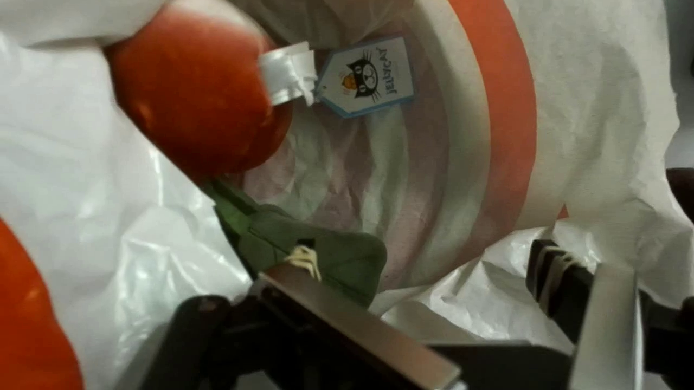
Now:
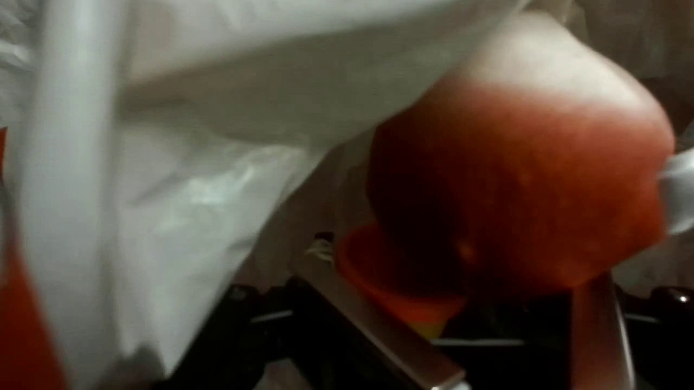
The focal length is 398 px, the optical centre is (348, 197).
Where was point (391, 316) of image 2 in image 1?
on the gripper
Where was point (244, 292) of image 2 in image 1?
on the gripper
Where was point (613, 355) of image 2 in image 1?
on the gripper
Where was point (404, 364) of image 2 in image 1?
on the gripper
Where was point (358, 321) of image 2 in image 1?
on the gripper
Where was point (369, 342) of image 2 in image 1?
on the gripper
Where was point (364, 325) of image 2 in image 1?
on the gripper
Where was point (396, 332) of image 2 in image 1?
on the gripper
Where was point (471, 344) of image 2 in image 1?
on the gripper
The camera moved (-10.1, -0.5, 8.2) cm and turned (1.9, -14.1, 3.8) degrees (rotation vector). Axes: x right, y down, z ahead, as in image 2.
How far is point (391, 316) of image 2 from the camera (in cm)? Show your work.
Match in image 1: it moves with the camera, so can't triangulate
Depth by eye ≈ 9.3 cm
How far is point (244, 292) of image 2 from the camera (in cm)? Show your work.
Match in image 1: it moves with the camera, so can't triangulate
Depth by eye ≈ 10.8 cm
